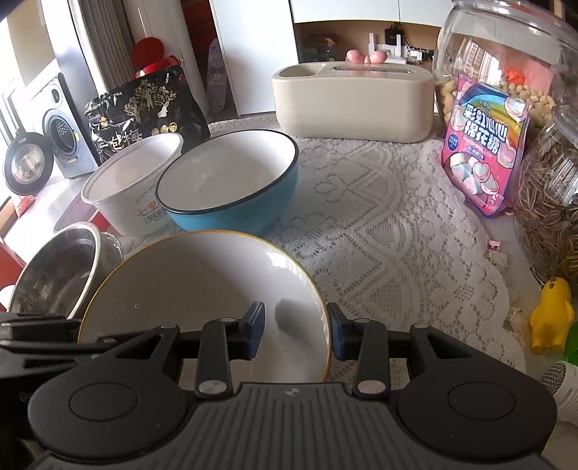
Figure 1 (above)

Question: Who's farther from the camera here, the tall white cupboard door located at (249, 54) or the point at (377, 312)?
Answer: the tall white cupboard door located at (249, 54)

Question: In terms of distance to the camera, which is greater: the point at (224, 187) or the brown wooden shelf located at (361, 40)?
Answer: the brown wooden shelf located at (361, 40)

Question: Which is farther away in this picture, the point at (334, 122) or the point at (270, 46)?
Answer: the point at (270, 46)

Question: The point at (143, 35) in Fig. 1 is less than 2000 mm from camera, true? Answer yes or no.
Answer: yes

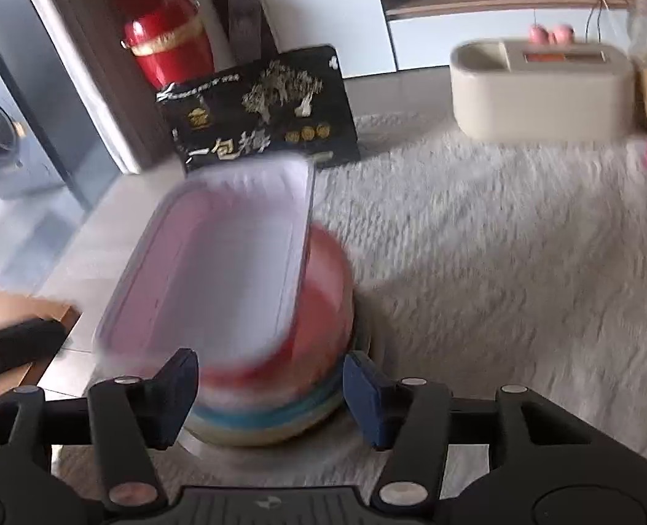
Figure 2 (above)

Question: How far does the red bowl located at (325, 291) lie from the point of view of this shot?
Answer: 281 mm

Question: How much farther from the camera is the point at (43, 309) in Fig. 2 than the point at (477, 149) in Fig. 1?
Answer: 107 mm

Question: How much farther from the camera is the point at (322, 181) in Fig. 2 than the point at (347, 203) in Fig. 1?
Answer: 298 mm

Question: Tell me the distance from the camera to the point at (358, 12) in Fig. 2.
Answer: 1539 mm

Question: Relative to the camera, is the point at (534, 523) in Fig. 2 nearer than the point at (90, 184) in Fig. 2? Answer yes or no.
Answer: yes

